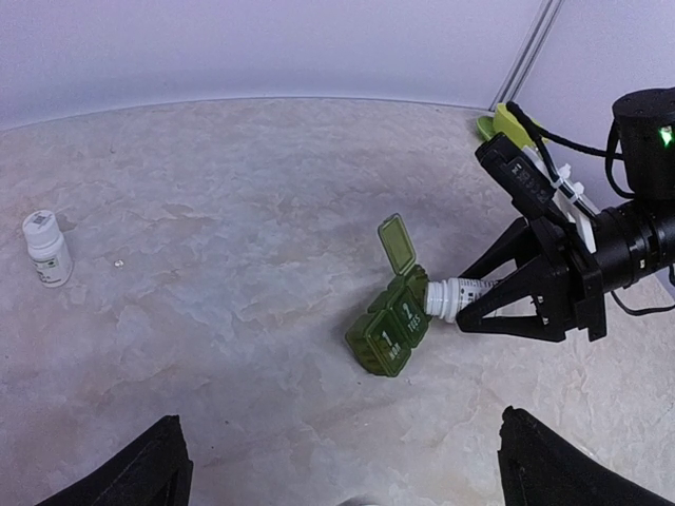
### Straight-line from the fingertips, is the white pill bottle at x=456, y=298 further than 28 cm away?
No.

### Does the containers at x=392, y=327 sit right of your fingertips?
Yes.

